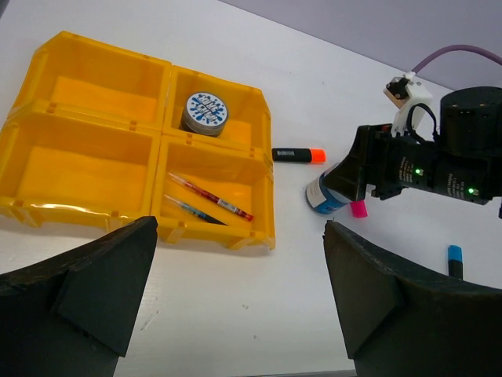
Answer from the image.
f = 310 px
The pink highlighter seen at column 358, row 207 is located 44.8 cm from the end effector's fingertips.
